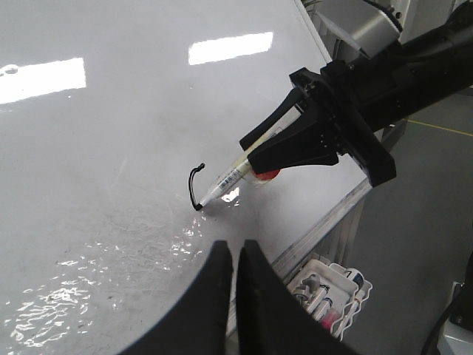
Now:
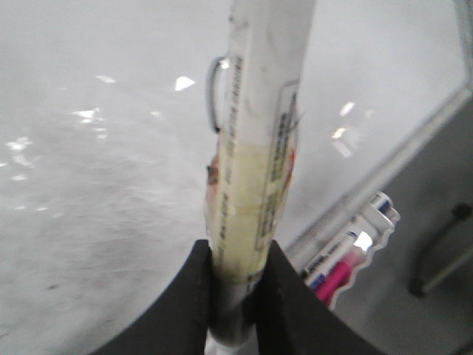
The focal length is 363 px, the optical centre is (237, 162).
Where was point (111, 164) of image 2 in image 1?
[137, 229]
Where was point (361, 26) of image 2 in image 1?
hidden
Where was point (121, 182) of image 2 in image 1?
[143, 238]
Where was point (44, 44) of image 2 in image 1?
[101, 173]
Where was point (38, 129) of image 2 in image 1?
[101, 213]
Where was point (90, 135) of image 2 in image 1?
[125, 214]
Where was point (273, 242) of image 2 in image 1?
on the gripper
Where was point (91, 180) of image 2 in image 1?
[128, 238]
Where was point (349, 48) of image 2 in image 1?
hidden
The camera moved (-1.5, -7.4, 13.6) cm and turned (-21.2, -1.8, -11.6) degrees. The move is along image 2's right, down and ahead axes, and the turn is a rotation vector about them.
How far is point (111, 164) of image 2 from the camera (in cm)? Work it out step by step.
Match in image 1: (137, 229)
Lens distortion: small
With the camera's turn undone = (137, 229) rotated by (21.2, 1.8, 11.6) degrees = (151, 73)
Parallax in y = 73 − 164 = -91 px
Pixels from centre = 73 − 162 = -89 px
Depth = (focal length × move down − pixels from centre × move ahead) ÷ parallax = (363 × (-7.4) − (-89) × 13.6) ÷ (-91) = (-2686.2 − (-1210.4)) ÷ (-91) = -1475.8 ÷ (-91) = 16.2 cm
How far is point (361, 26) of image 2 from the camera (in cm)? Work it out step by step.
Match in image 1: hidden, so can't triangulate
Estimated depth ≈ 29.1 cm
